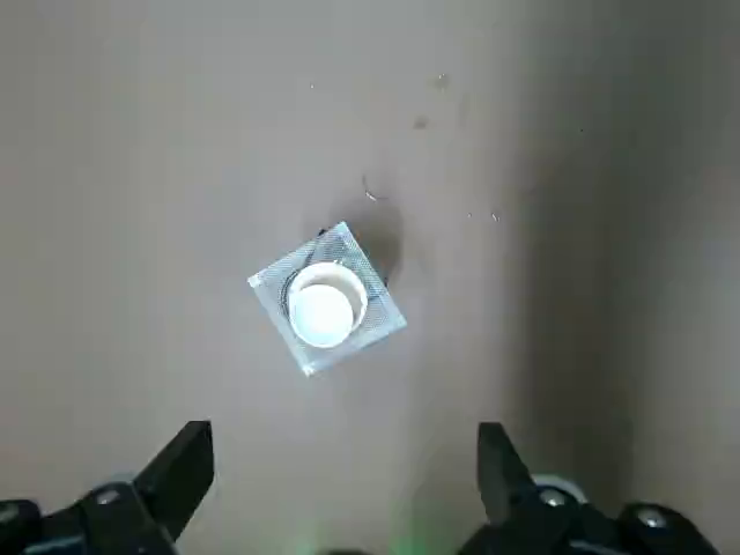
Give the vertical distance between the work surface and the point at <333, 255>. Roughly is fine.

approximately 13 cm

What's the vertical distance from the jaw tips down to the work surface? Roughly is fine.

approximately 45 cm

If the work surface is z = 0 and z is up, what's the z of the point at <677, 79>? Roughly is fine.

approximately 0 cm

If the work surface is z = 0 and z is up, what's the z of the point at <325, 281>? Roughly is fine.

approximately 13 cm

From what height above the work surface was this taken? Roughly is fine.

approximately 59 cm

